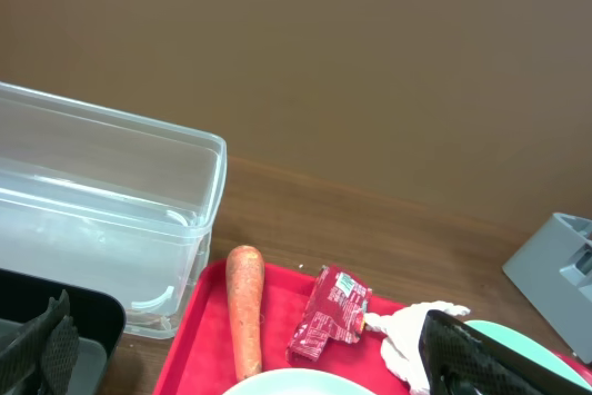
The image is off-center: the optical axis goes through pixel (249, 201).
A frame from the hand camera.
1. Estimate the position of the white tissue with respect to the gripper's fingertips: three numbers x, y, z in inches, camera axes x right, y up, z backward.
(5.3, -3.0, -8.7)
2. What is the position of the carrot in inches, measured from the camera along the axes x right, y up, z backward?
(-0.1, -2.2, -12.7)
